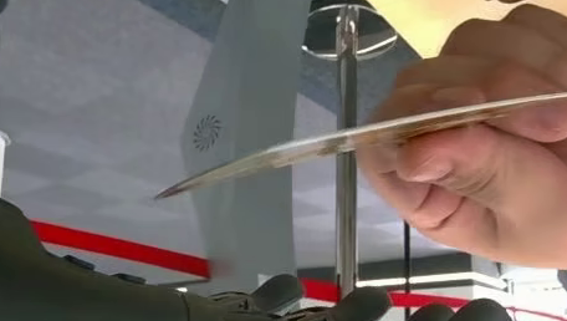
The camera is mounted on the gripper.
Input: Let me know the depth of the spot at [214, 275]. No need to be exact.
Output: 122 centimeters
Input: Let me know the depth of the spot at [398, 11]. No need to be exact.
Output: 44 centimeters
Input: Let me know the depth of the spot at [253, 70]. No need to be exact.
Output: 133 centimeters
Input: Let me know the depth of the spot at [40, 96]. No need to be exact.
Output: 236 centimeters
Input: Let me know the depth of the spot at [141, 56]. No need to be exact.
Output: 202 centimeters
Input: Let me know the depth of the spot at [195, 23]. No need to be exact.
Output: 181 centimeters
